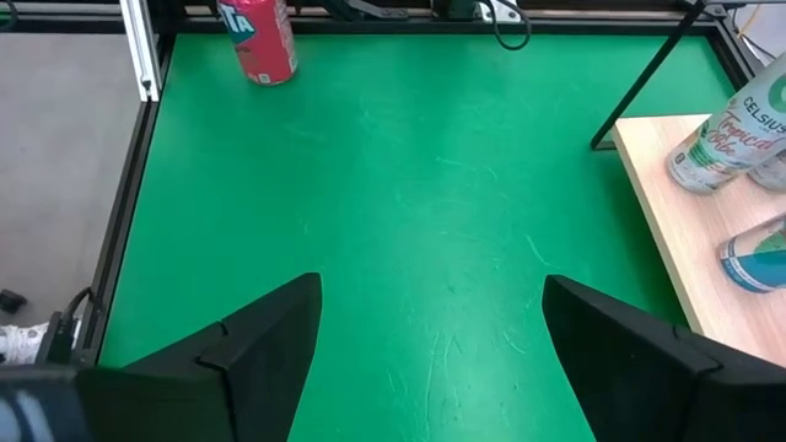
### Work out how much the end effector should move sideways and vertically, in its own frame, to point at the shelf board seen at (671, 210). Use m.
Move the gripper 0.252 m to the right and 0.066 m down.

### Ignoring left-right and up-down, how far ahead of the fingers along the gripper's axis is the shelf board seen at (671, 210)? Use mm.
Around 262 mm to go.

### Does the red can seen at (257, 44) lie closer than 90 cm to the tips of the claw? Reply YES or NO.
YES

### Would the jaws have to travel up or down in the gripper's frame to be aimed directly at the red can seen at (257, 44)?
In the gripper's frame, pointing straight at the red can seen at (257, 44) requires the gripper to move up.

